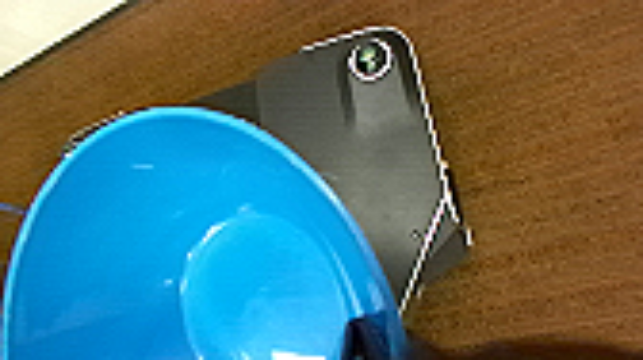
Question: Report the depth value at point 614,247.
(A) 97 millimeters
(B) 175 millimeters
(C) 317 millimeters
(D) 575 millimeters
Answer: D

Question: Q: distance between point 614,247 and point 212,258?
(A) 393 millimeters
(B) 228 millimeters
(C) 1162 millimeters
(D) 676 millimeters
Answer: D

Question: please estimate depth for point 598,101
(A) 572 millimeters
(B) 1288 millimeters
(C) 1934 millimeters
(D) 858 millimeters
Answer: A

